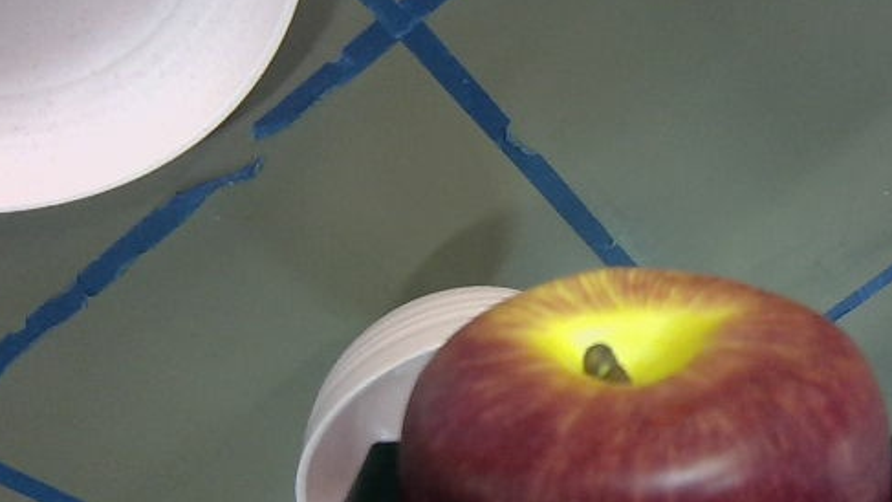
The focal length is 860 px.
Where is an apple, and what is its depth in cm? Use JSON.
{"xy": [643, 460], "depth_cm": 10.4}
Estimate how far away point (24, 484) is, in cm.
33.7
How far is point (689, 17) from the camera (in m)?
0.303
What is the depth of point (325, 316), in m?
0.332
